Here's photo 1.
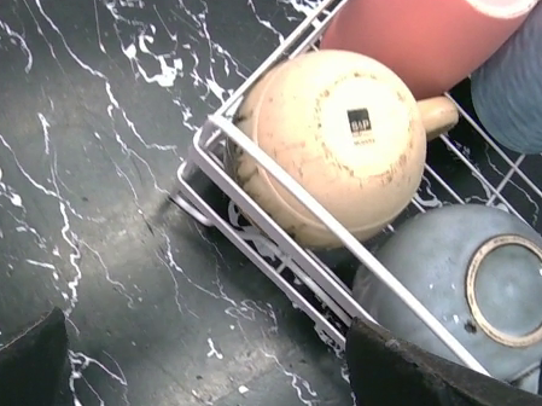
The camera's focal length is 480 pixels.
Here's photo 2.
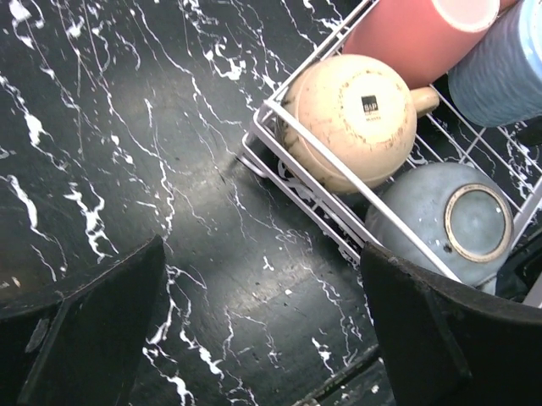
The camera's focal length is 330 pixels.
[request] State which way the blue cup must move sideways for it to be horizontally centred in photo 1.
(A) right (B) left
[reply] (B) left
